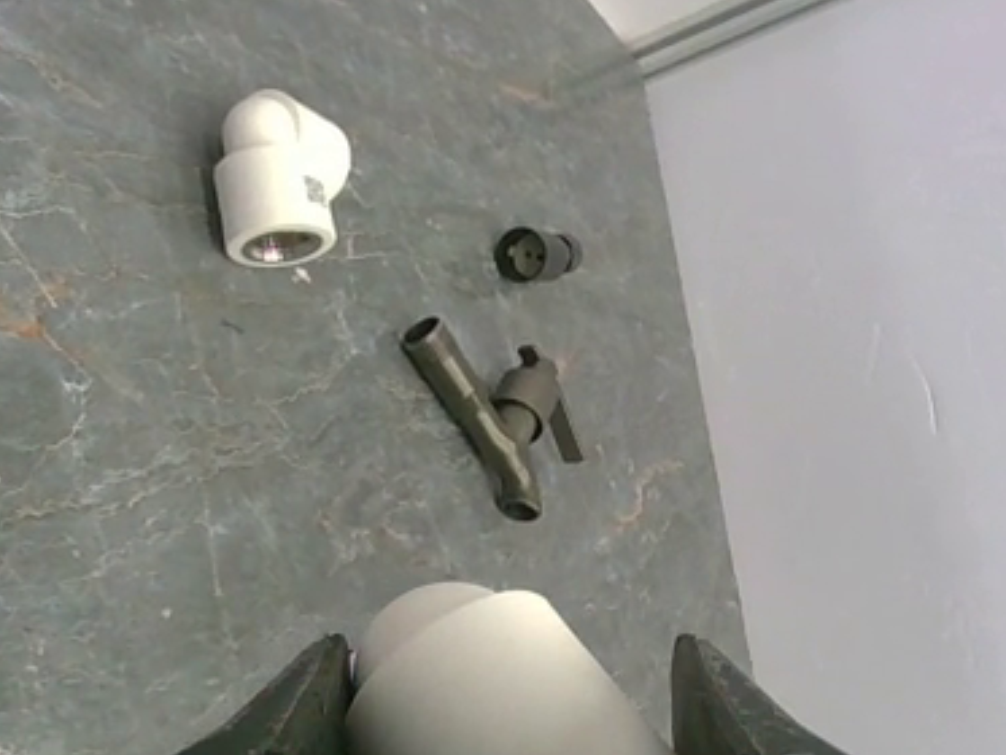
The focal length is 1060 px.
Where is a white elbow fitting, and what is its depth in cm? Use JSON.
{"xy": [284, 165], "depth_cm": 35.0}
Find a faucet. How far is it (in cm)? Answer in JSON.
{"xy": [505, 416], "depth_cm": 49.4}
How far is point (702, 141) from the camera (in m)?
0.91
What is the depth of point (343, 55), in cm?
46.3
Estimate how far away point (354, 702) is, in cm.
13.9
